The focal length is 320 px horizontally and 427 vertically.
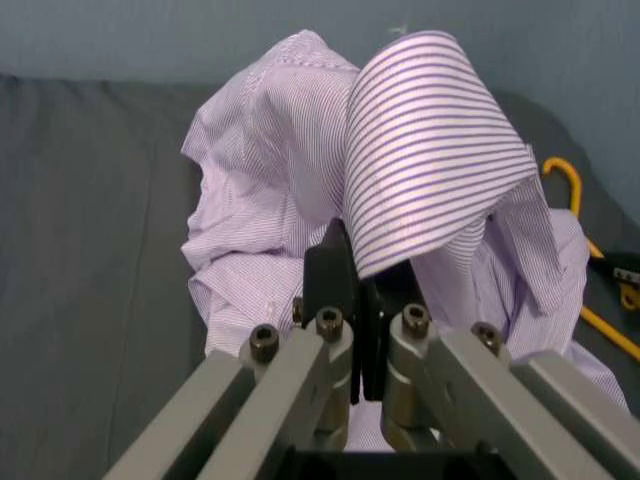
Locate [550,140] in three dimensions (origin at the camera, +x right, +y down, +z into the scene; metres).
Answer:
(0.423, -0.139, 0.585)

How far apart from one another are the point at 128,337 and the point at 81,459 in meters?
0.09

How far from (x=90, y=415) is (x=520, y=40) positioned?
2.547 feet

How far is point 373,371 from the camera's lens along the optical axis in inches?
4.12

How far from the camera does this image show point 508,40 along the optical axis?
1.966 feet

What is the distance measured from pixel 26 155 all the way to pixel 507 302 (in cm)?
57.8

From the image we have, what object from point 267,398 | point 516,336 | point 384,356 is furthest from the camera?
point 516,336

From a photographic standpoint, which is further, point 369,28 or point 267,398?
point 369,28

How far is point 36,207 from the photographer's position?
1.226ft

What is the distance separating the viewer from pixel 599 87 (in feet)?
1.81

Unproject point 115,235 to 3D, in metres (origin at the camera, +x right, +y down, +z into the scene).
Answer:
(-0.236, -0.006, 0.377)

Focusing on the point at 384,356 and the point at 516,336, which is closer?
the point at 384,356

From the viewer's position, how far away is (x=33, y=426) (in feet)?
0.92

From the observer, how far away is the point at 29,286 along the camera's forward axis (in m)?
0.33

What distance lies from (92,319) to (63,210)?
12.2 cm

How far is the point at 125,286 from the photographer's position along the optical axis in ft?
1.15

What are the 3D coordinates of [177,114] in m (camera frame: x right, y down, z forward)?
(-0.212, -0.145, 0.488)

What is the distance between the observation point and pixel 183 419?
0.216 feet

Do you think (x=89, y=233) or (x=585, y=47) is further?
(x=585, y=47)

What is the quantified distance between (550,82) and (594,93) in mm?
85

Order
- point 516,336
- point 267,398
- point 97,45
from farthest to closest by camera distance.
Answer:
point 97,45 > point 516,336 > point 267,398

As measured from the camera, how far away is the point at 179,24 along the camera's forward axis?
0.48 m

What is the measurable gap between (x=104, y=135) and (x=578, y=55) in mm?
790
